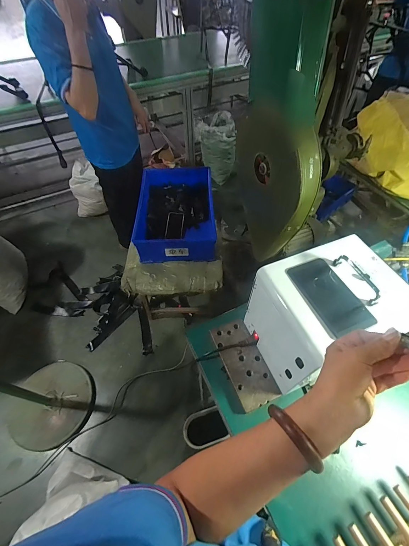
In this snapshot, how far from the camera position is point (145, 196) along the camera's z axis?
51.30 inches

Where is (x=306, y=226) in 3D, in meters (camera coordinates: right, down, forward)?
(0.457, -0.208, 1.142)

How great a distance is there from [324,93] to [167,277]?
0.866 meters

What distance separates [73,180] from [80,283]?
895mm

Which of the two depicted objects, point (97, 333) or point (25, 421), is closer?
point (25, 421)

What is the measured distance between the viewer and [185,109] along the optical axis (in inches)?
87.54

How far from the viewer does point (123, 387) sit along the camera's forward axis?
144.7cm

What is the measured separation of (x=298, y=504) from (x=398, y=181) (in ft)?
4.097

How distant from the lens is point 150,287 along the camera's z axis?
44.17 inches

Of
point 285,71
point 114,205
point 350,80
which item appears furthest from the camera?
point 114,205

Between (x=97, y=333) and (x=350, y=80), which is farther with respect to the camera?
(x=97, y=333)

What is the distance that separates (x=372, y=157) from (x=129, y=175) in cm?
129.2

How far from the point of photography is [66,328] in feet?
5.620

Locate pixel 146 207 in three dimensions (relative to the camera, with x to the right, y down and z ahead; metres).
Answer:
(-0.301, -0.341, 1.318)

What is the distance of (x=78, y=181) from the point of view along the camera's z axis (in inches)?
81.70

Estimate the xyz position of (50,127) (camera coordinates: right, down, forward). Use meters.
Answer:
(-1.092, -1.029, 1.799)

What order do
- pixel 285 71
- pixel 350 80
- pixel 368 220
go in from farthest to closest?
1. pixel 368 220
2. pixel 350 80
3. pixel 285 71

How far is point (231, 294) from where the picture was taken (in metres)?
1.750

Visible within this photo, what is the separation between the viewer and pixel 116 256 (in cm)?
197.1

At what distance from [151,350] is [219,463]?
1.339 meters

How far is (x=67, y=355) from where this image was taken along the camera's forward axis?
62.24 inches

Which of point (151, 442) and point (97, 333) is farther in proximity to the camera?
point (97, 333)

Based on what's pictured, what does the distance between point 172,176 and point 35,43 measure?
2.346ft
